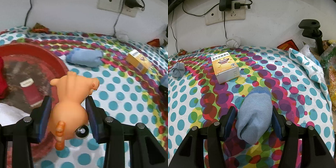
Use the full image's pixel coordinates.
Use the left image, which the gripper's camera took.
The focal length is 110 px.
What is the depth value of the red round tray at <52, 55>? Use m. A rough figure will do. That's 0.27 meters.
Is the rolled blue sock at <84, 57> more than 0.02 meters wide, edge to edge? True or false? true
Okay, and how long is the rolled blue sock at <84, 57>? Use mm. Somewhere around 95 millimeters.
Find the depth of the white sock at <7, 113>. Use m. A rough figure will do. 0.15 meters or so.
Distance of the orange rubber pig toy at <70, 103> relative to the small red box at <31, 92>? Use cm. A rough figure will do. Straight line: 13 centimeters.
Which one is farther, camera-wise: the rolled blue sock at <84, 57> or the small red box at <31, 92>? Farther: the rolled blue sock
